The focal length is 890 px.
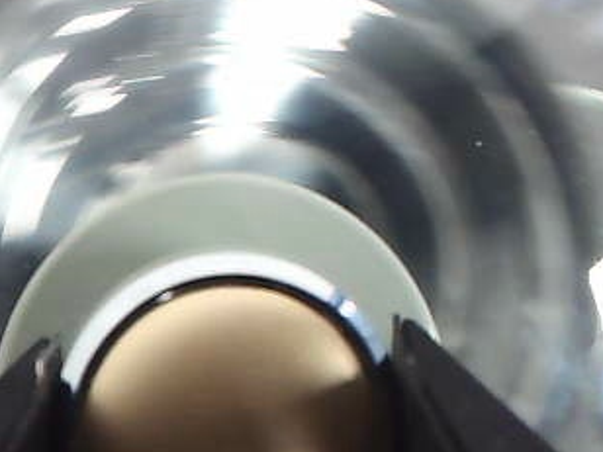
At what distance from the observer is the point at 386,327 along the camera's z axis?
0.13 metres

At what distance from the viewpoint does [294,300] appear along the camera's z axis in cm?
10.5

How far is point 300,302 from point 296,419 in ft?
0.04

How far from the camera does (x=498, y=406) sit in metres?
0.10

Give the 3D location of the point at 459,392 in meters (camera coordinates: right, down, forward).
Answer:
(0.016, 0.017, 0.096)

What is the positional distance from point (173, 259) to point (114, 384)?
0.059 feet

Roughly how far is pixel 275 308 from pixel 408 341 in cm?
1.6

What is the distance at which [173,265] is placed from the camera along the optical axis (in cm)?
10.8

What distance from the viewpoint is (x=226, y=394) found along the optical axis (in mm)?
101

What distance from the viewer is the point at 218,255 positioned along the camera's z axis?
0.11 meters

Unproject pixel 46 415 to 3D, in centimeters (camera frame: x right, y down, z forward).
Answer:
(-2.7, 2.0, 9.6)

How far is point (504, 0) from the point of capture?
21.7 cm

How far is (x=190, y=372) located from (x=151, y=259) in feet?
0.09

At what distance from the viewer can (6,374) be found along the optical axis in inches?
3.84

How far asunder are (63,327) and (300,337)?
0.04m

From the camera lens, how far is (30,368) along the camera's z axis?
0.10 m

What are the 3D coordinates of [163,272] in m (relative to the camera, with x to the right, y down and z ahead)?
(-0.017, 0.006, 0.106)
